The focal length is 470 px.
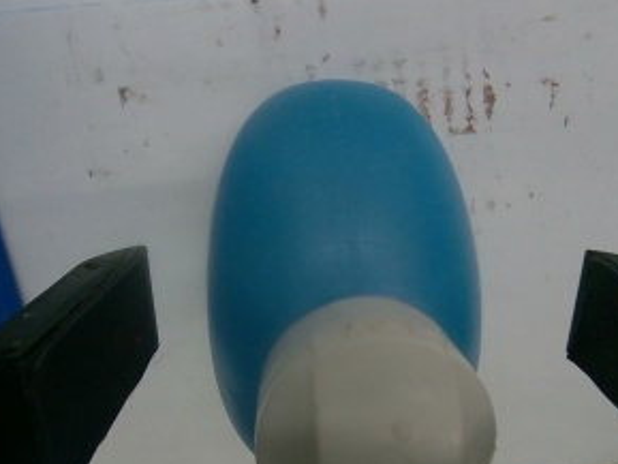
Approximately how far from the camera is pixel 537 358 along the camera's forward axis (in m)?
0.296

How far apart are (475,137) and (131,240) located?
7.82 inches

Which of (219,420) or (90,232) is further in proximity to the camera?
(219,420)

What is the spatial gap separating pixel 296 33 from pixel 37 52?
12.8cm

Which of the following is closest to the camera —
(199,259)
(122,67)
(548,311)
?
(122,67)

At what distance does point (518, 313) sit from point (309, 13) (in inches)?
8.40

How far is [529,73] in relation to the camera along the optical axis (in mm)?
249

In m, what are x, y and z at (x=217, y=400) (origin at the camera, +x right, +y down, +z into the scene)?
(-0.057, 0.104, 0.286)

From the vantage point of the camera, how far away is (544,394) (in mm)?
303

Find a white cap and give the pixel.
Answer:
(375, 396)

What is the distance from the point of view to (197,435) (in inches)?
11.44

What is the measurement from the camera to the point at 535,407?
1.001 ft

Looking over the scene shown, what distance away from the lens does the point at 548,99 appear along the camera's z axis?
0.254m

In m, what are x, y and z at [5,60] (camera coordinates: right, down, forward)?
(-0.149, -0.084, 0.229)

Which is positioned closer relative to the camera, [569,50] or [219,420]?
[569,50]

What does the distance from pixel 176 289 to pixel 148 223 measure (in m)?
0.041

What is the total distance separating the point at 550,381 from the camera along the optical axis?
0.988 feet

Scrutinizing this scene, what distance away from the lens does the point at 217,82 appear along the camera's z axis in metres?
0.240
